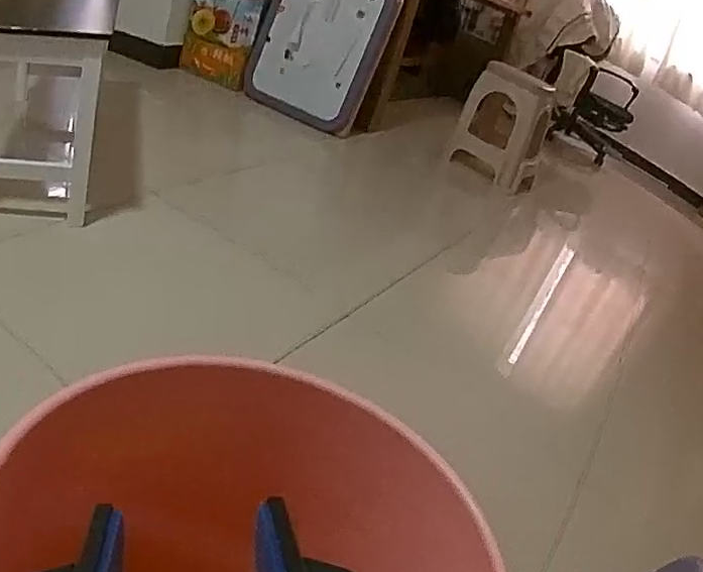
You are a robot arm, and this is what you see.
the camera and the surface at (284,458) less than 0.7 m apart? Yes
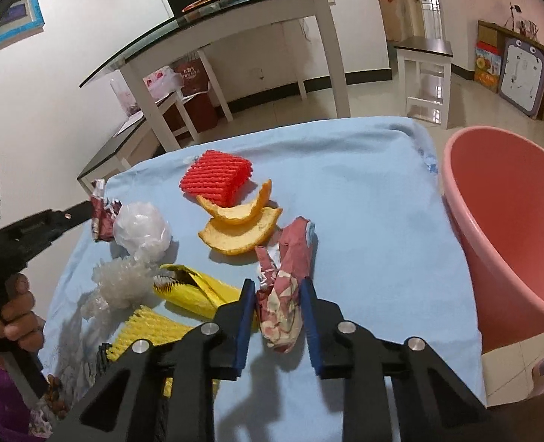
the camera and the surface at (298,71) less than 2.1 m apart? Yes
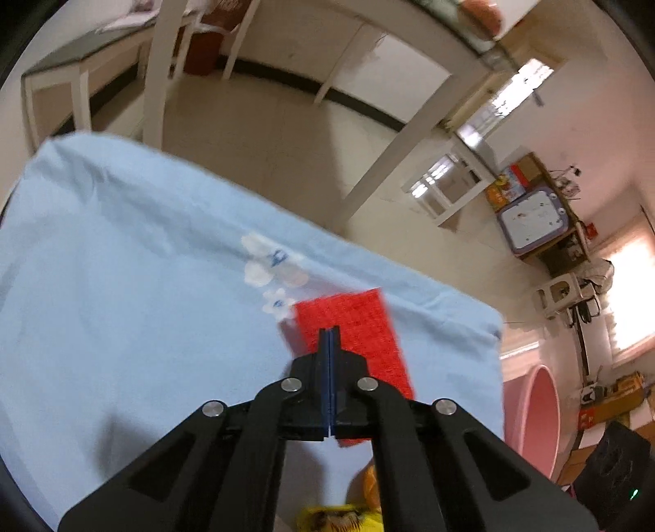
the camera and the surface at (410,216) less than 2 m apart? Yes
